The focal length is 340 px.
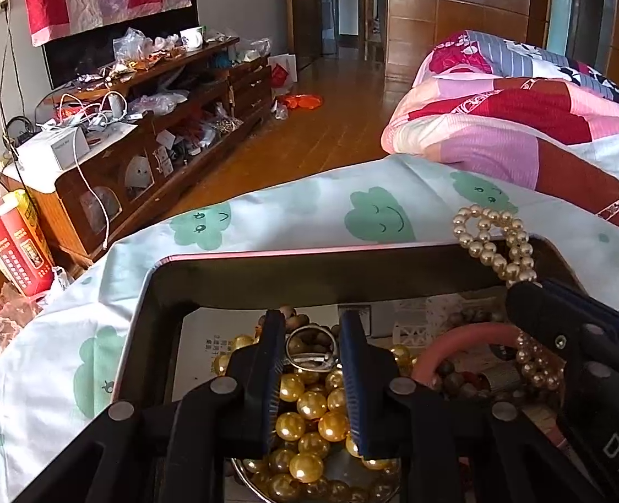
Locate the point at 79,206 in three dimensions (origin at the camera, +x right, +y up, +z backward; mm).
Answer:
(-683, 123, -832)

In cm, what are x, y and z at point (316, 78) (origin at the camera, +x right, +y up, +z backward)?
(6.5, 148.4, -265.1)

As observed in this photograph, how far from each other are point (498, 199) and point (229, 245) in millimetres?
201

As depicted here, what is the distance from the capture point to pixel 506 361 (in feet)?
0.452

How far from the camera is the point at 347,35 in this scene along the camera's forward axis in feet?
11.914

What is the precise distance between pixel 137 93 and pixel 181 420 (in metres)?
1.335

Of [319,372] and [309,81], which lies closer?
[319,372]

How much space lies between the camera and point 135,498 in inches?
1.97

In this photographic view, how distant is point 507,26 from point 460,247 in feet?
9.627

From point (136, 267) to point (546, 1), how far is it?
2.909 m

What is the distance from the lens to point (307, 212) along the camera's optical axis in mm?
225

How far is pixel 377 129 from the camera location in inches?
72.10

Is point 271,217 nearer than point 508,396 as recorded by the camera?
No

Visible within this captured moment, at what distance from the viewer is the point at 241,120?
1617mm

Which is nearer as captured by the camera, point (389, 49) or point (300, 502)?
point (300, 502)

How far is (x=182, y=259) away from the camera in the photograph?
0.140m

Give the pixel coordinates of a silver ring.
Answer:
(310, 344)

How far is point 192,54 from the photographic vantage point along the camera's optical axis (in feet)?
3.550
